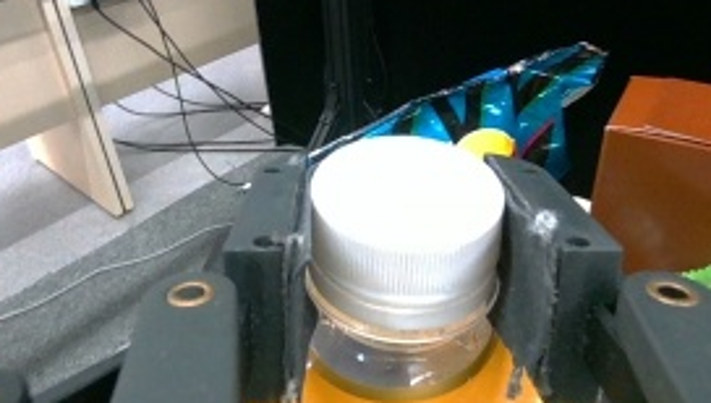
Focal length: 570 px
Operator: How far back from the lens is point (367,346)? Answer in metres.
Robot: 0.081 m
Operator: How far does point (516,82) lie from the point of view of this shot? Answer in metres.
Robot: 0.255 m
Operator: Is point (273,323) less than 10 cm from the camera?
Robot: yep
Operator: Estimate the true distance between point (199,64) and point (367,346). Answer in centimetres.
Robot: 164.3 cm
